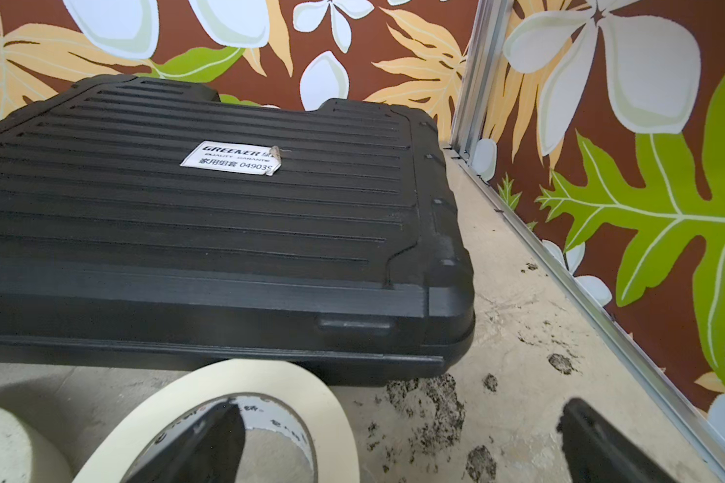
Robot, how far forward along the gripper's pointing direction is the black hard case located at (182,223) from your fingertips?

The black hard case located at (182,223) is 10.8 cm ahead.

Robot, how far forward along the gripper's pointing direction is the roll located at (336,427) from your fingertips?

The roll located at (336,427) is 3.9 cm ahead.

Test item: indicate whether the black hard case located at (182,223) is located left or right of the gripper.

Left, that's it.

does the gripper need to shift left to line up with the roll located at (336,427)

yes

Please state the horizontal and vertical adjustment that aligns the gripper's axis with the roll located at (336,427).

The in-plane displacement from the gripper axis to the roll located at (336,427) amounts to 2.9 cm to the left and 6.0 cm down.

